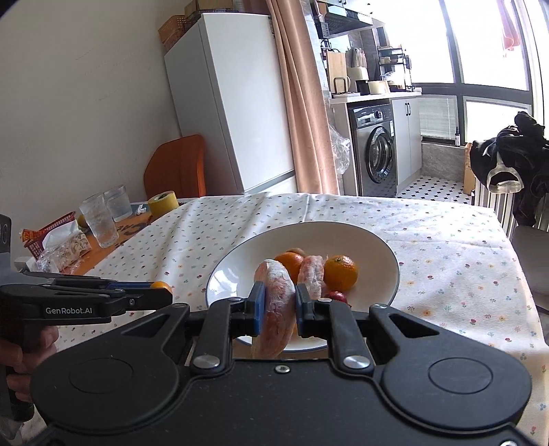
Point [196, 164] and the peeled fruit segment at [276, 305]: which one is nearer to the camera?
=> the peeled fruit segment at [276, 305]
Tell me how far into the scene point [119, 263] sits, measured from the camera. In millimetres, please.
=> 435 mm
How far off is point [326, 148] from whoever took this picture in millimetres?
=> 1330 mm
